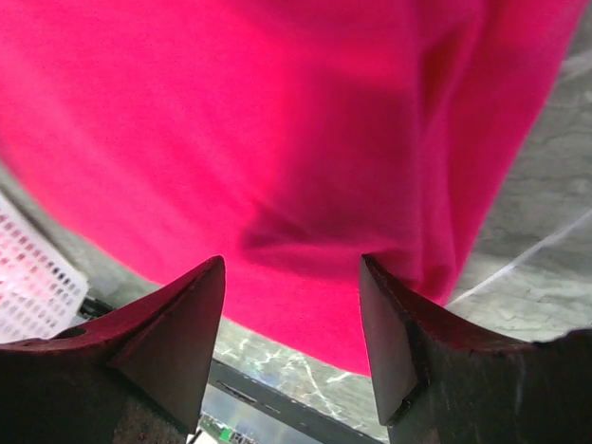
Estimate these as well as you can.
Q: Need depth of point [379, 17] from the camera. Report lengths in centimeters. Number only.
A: 8.2
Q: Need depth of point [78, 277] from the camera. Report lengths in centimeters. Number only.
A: 44.7
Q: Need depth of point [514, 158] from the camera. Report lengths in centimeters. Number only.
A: 10.4
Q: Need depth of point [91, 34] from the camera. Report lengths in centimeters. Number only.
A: 12.2
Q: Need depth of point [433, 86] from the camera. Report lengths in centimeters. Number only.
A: 9.1
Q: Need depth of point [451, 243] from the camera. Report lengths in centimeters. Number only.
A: 12.4
